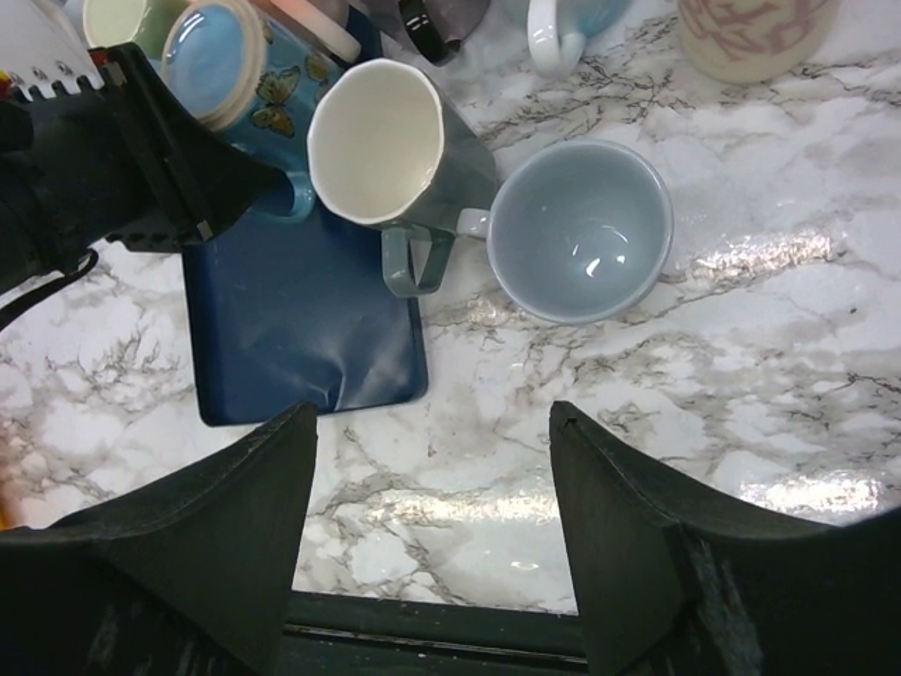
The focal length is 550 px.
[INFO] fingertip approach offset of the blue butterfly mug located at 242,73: 239 millimetres
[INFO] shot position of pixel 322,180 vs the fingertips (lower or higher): higher
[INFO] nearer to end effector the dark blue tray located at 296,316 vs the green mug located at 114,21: the dark blue tray
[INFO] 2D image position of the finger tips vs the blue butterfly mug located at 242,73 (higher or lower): lower
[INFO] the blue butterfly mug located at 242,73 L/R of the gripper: left
